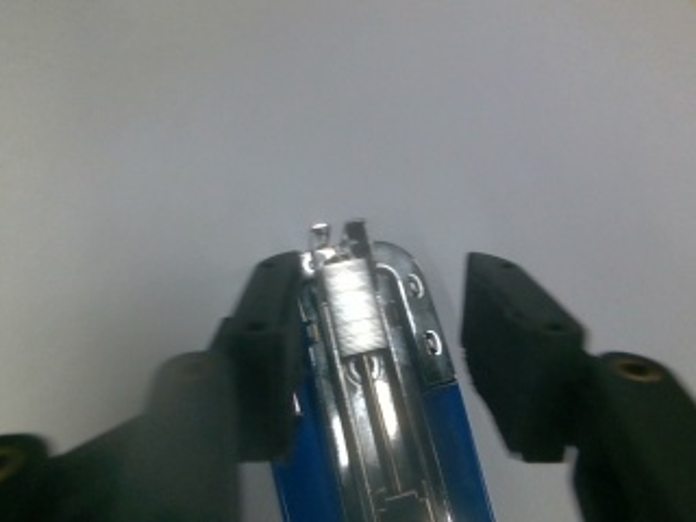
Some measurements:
Operator: Estimate the distance between the camera and the stapler located at [370, 359]. Give it in centimeters.
Robot: 11.4
Operator: What is the distance between the camera and the spot at pixel [314, 257], in centimeters?
Robot: 11.9
Operator: Which is nearer in depth, the spot at pixel [281, 423] or the spot at pixel [125, 229]?
Robot: spot at pixel [281, 423]
